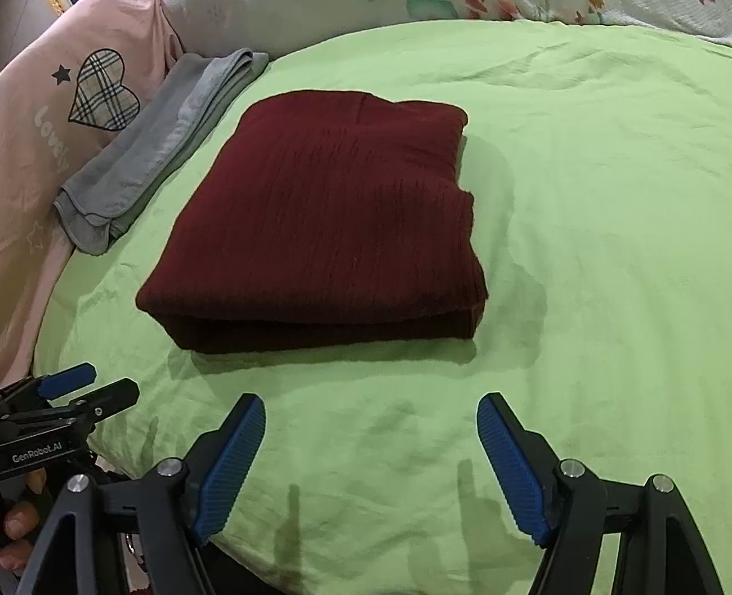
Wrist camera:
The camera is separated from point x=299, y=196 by 0.19 metres.
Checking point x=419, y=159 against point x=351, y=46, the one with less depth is point x=419, y=159.
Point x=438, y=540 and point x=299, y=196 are 0.20 metres apart.
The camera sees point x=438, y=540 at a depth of 0.13 metres.
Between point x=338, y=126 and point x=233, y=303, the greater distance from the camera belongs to point x=338, y=126.
